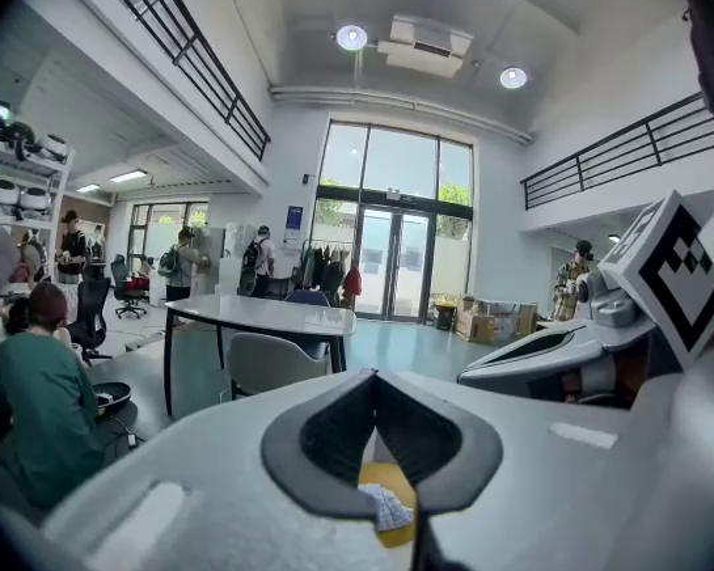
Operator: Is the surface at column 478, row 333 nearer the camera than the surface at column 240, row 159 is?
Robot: No
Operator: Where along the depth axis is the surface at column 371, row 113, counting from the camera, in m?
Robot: 3.30
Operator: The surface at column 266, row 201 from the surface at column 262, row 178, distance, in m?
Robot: 0.43
